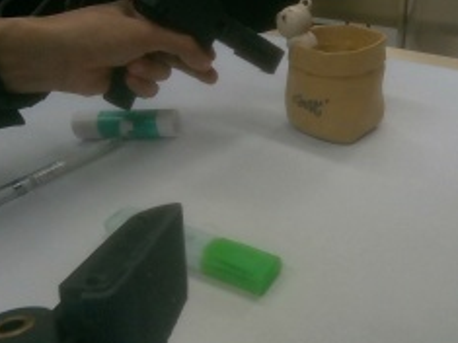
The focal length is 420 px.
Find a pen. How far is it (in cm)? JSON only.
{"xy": [26, 184], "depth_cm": 32.7}
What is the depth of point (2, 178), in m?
0.346
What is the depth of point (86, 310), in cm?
6.4
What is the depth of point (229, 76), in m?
0.495
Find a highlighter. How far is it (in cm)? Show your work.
Location: (110, 123)
Endpoints: (71, 124), (178, 124)
Apparent size = 178 − 71 = 107 px
Actual size ≈ 10.1 cm
Distance = focal length × actual size ÷ apparent size = 420 × 10.1 ÷ 107 = 39.6 cm
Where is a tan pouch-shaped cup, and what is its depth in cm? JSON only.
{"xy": [336, 69], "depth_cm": 31.4}
